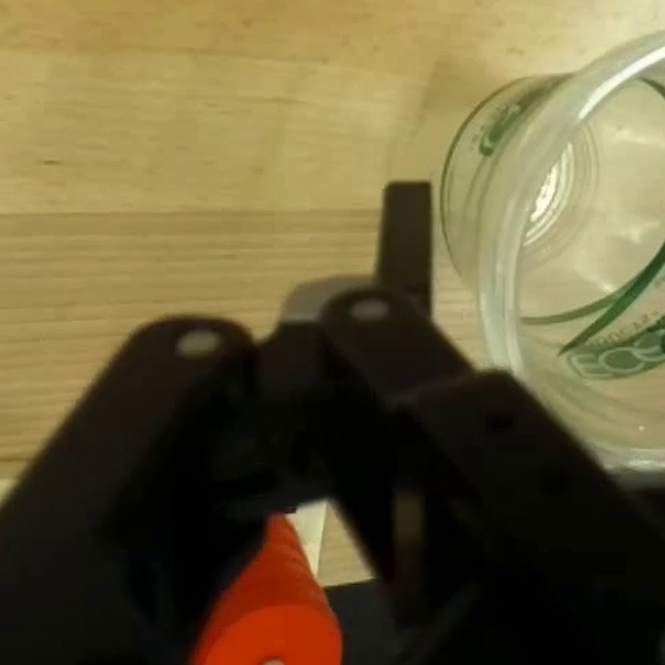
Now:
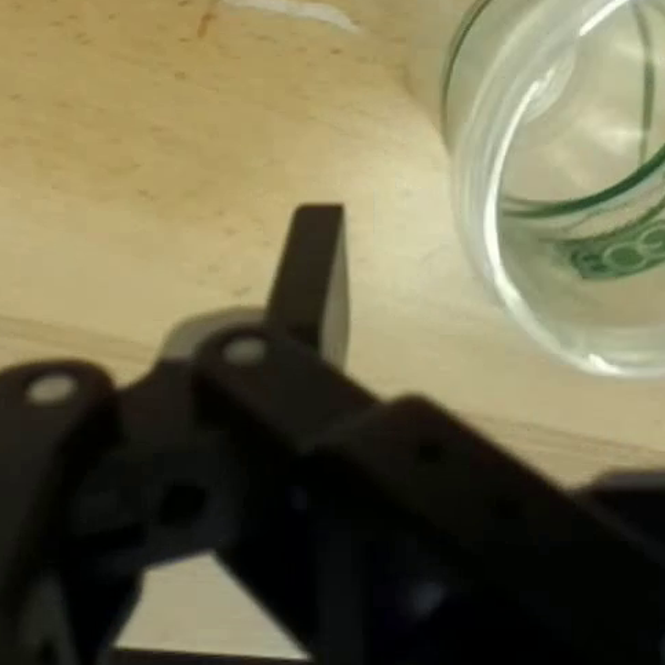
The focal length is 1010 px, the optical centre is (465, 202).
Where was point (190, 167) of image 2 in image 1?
[548, 8]
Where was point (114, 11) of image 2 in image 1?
out of view
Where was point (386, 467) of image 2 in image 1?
on the gripper
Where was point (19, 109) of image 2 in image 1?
out of view
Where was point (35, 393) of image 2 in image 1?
on the gripper
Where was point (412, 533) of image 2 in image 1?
on the gripper
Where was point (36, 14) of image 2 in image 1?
out of view
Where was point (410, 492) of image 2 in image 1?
on the gripper
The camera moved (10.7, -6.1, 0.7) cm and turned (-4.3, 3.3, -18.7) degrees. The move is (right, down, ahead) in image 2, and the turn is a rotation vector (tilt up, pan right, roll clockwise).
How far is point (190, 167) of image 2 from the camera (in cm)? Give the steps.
Same point in image 1: (548, 8)
Lens distortion: small
With the camera's turn undone = (548, 8) rotated by (4.3, -3.3, 18.7) degrees = (562, -41)
Parallax in x = 562 - 190 = 372 px
Pixels from centre = 562 - 465 = 97 px
Depth = (focal length × move right - pixels from centre × move ahead) / parallax = (1010 × 10.7 - 97 × 0.7) / 372 = (10807 - 67.9) / 372 = 10739.1 / 372 = 28.9 cm
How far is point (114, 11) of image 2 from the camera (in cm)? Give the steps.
Same point in image 1: out of view, so can't triangulate
Estimated depth ≈ 26.7 cm
